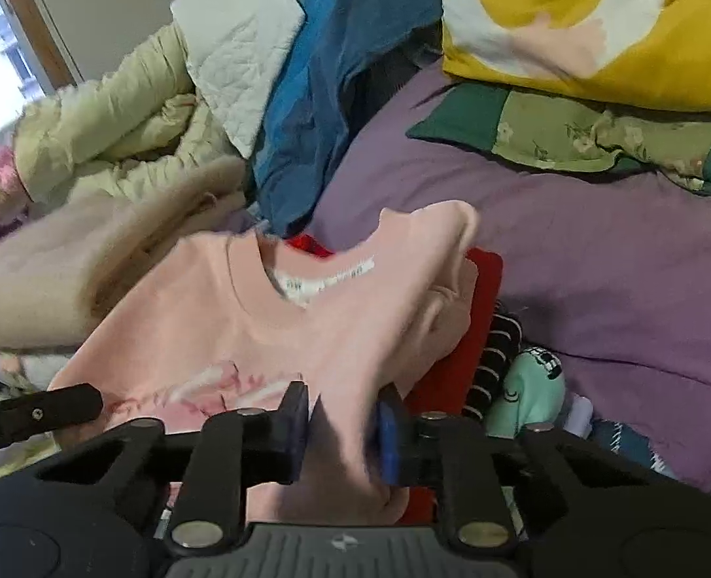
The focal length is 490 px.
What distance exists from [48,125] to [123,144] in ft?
0.472

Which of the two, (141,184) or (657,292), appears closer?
(657,292)

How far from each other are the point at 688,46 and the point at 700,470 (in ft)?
0.902

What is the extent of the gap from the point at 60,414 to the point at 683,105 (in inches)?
16.27

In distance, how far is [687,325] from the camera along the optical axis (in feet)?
0.748

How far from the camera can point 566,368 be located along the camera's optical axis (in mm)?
297

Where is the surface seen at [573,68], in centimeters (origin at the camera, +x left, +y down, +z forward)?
(-17.8, -17.7, 33.7)

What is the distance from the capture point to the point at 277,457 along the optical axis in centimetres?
8.9

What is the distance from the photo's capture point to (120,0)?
1.421 meters

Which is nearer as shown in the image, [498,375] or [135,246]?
[498,375]

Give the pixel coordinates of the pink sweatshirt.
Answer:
(269, 334)

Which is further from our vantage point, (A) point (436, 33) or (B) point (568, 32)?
(A) point (436, 33)

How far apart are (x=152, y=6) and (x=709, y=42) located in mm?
1822

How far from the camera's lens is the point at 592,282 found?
0.977ft

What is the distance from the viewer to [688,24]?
0.807 feet

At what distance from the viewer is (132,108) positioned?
2.384 ft

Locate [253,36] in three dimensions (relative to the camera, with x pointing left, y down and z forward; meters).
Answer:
(0.162, -0.406, 0.698)

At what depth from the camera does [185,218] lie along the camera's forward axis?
33.6 cm
